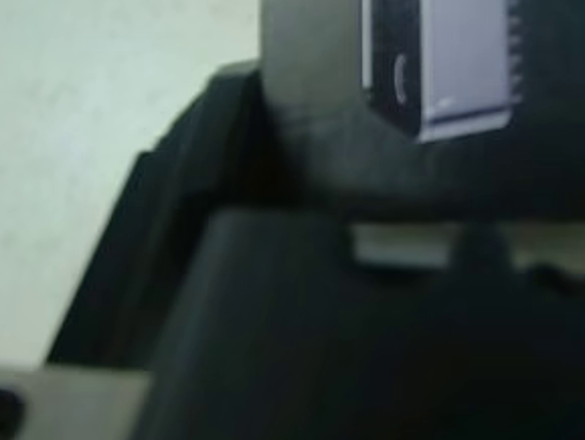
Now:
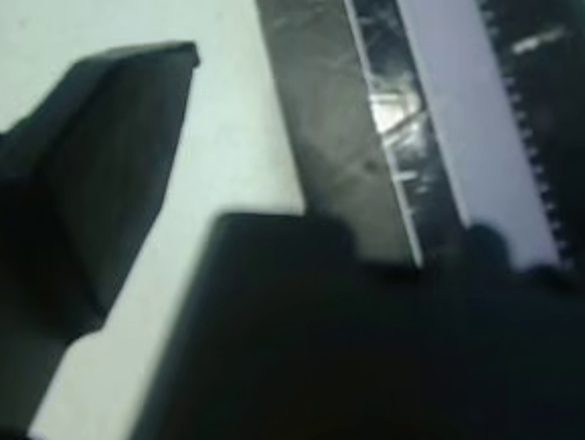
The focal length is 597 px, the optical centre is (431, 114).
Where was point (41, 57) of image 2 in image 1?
out of view
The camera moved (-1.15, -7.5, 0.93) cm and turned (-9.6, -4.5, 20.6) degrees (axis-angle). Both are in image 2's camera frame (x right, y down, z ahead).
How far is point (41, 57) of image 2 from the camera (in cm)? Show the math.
In image 1: out of view, so can't triangulate
Estimated depth ~ 13.8 cm
